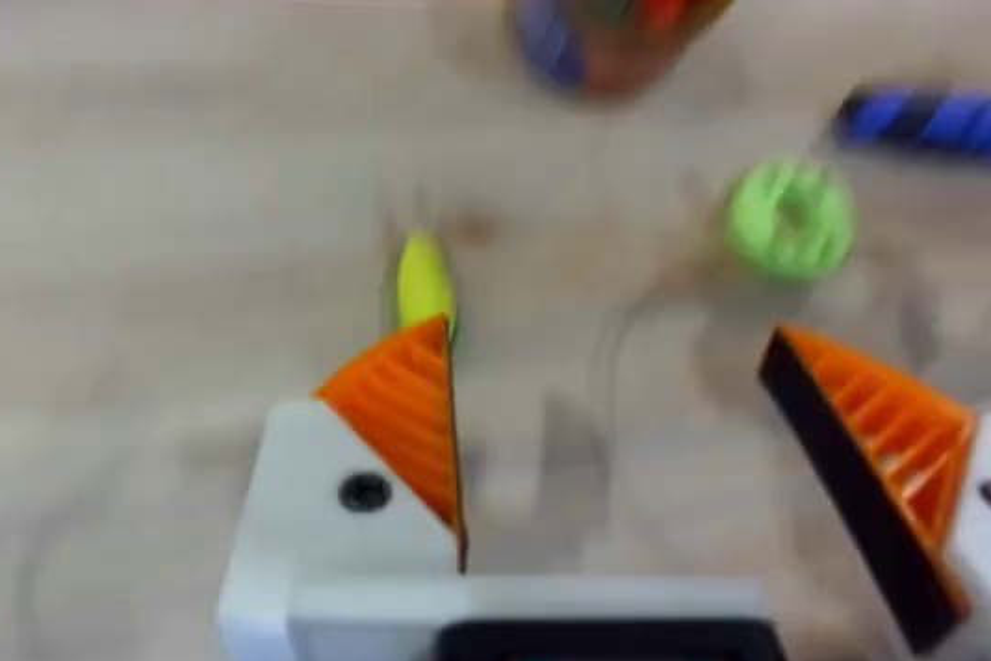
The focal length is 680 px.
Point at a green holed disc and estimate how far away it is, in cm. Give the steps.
Location: (793, 214)
Endpoints: (728, 219), (852, 219)
Span in pixels = 852 − 728 = 124 px
Physical span ≈ 8.9 cm
Depth = focal length × physical span ÷ span in pixels = 680 × 8.9 ÷ 124 = 48.8 cm
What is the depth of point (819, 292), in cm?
49.0
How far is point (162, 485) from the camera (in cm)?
38.1
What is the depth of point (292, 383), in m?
0.409
